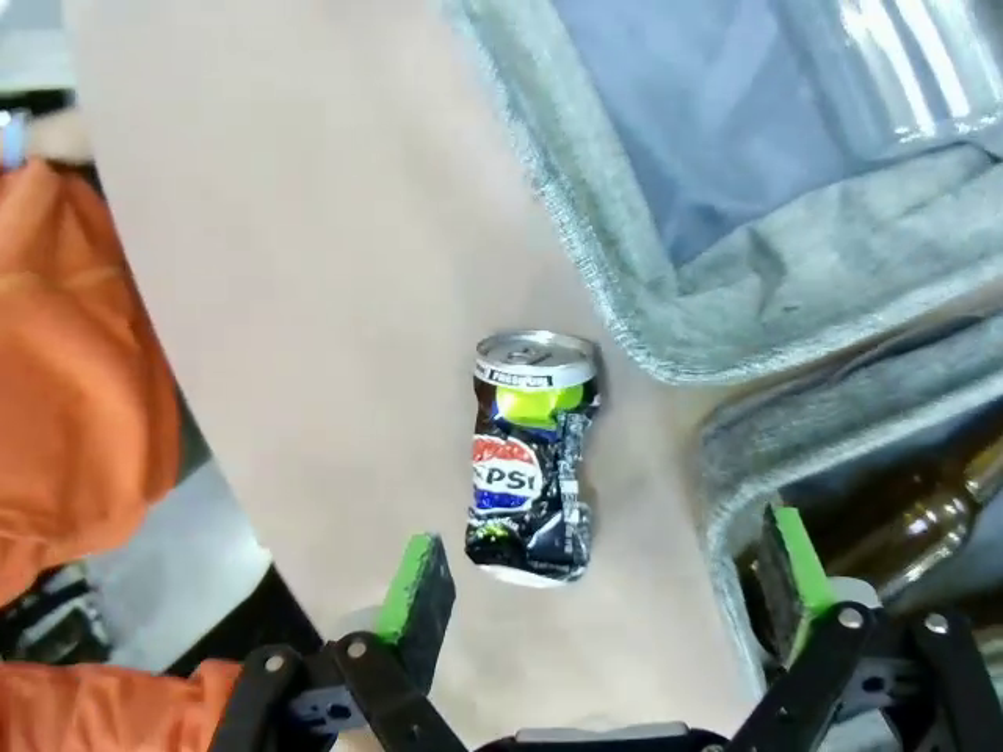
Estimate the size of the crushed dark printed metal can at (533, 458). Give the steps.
Actual span ≈ 12.7 cm
Edges: (528, 584), (540, 331)
Span in pixels = √((540 − 528)² + (584 − 331)²) = 253 px
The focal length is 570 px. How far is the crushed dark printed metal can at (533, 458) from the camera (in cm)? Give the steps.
Depth = focal length × actual span ÷ span in pixels = 570 × 12.7 ÷ 253 = 28.6 cm
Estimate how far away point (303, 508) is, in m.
0.38
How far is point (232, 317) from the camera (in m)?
0.34
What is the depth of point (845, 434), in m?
0.18
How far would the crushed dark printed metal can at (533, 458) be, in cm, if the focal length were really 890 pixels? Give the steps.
Depth = focal length × actual span ÷ span in pixels = 890 × 12.7 ÷ 253 = 44.7 cm
